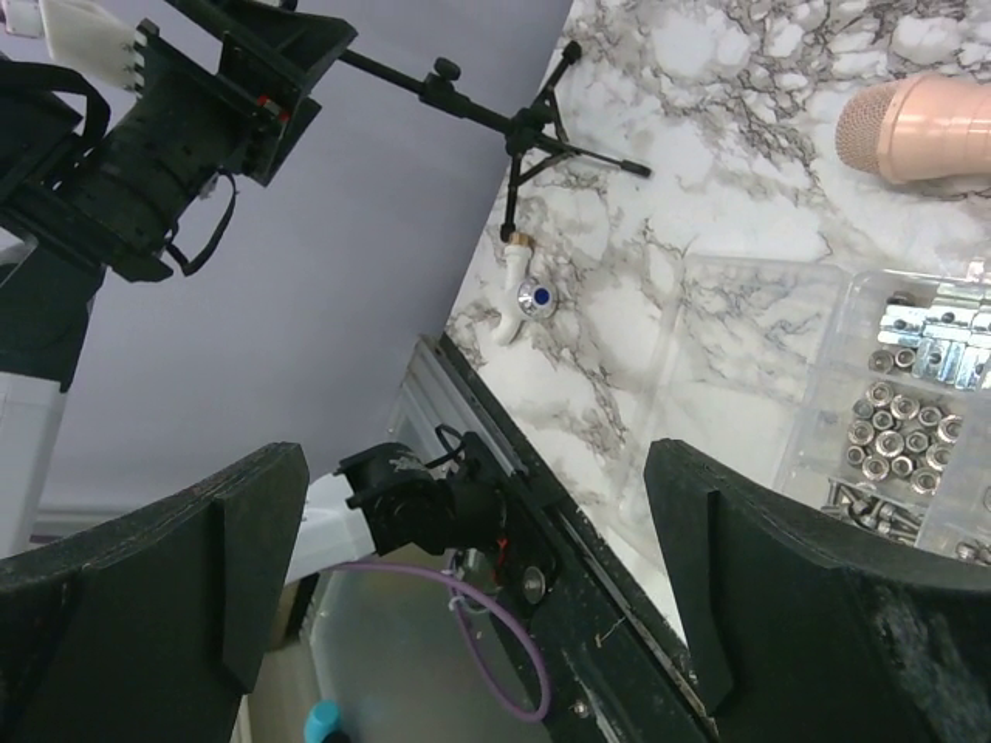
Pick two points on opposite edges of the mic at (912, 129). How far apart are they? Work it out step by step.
Actual size ≈ 4.5 cm
Edges: (912, 78), (912, 180)
Size in the image = 180 − 78 = 102 px
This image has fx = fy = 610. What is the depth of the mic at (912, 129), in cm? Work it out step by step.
Distance = focal length × actual size / size in the image = 610 × 4.5 / 102 = 26.9 cm
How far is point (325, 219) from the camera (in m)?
0.661
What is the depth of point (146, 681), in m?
0.082
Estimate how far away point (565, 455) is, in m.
0.514
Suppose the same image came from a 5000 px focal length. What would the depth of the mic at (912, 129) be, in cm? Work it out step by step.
Distance = focal length × actual size / size in the image = 5000 × 4.5 / 102 = 220.6 cm
